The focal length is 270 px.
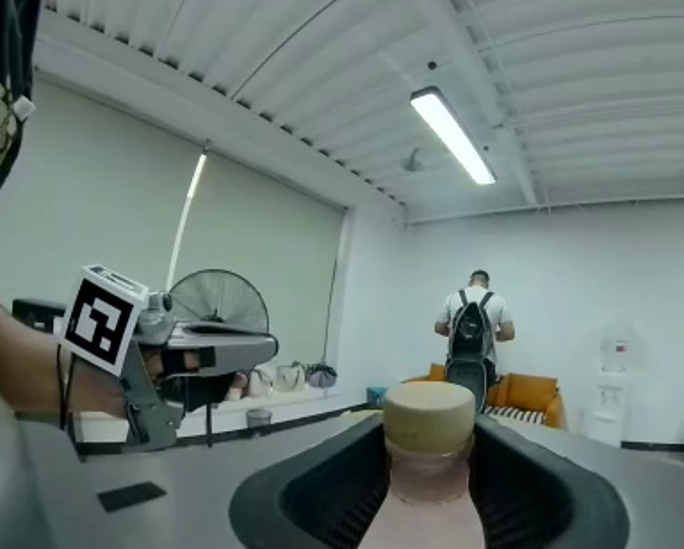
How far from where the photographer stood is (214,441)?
2230mm

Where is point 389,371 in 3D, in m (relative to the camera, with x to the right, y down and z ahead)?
(0.636, 1.414, 3.776)

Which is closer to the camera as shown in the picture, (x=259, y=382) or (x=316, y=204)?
(x=259, y=382)

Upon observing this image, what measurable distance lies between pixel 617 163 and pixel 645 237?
0.87m

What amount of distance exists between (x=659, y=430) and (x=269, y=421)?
383.6cm

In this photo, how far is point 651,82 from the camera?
79.3 cm

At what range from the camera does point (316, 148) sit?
287.9 centimetres

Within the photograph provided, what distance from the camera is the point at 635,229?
5.628ft

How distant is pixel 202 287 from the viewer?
1.98 m

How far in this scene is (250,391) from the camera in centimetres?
252.6

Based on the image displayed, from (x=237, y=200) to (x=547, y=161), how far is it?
3060 mm

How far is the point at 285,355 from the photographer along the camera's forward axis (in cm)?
304.1

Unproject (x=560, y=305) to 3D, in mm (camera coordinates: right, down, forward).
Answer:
(2274, 326, 2235)

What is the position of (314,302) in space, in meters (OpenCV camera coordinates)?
(-0.331, 0.324, 3.308)

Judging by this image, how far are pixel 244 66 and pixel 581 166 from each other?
309.0cm

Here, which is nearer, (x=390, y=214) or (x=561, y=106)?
(x=561, y=106)

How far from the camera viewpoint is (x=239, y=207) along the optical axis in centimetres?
275.1

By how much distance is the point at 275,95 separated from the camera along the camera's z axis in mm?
2142

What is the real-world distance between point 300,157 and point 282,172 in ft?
0.81

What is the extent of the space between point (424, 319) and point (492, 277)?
3.570 ft

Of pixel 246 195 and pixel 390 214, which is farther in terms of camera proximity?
pixel 390 214
